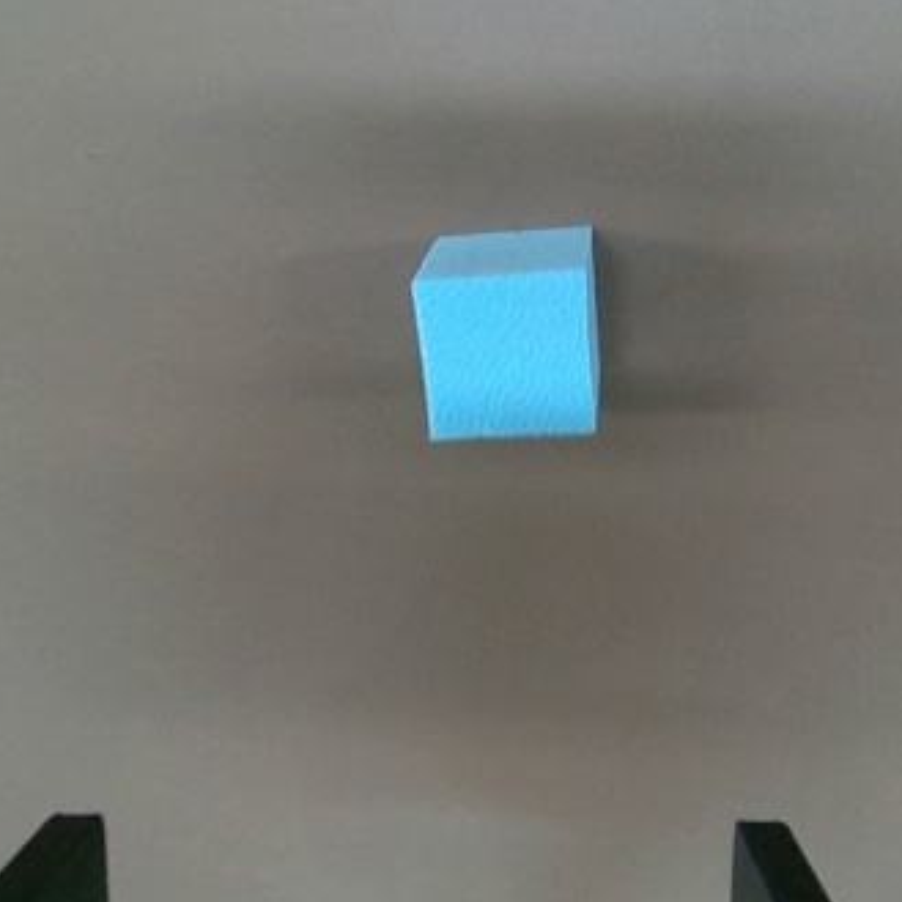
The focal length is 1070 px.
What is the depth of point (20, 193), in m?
0.422
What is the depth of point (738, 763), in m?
0.504
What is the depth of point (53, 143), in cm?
41.1
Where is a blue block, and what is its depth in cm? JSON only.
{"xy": [511, 335], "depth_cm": 35.8}
